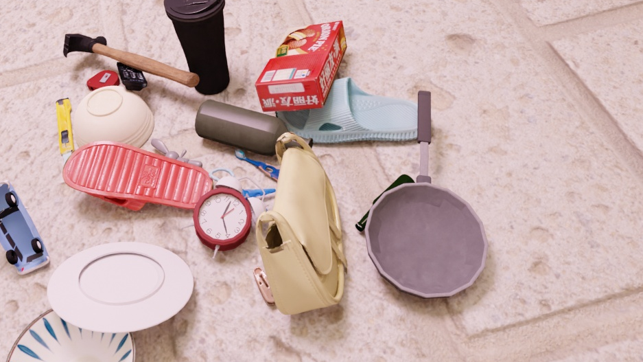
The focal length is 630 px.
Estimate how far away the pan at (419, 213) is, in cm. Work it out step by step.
Edge pixels: (417, 94), (484, 264)
Actual size ≈ 28.4 cm
Size in pixels = √((484 - 417)² + (264 - 94)²) = 183 px
Depth = focal length × actual size / size in pixels = 630 × 28.4 / 183 = 97.8 cm
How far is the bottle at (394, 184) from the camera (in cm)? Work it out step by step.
Edge pixels: (355, 228), (409, 176)
Actual size ≈ 11.9 cm
Size in pixels = √((409 - 355)² + (228 - 176)²) = 75 px
Depth = focal length × actual size / size in pixels = 630 × 11.9 / 75 = 100.0 cm
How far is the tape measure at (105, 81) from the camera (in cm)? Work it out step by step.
Edge pixels: (86, 83), (118, 76)
Actual size ≈ 6.6 cm
Size in pixels = √((118 - 86)² + (83 - 76)²) = 33 px
Depth = focal length × actual size / size in pixels = 630 × 6.6 / 33 = 126.0 cm
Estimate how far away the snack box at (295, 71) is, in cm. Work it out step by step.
Edge pixels: (342, 21), (264, 111)
Actual size ≈ 21.7 cm
Size in pixels = √((342 - 264)² + (111 - 21)²) = 119 px
Depth = focal length × actual size / size in pixels = 630 × 21.7 / 119 = 114.9 cm
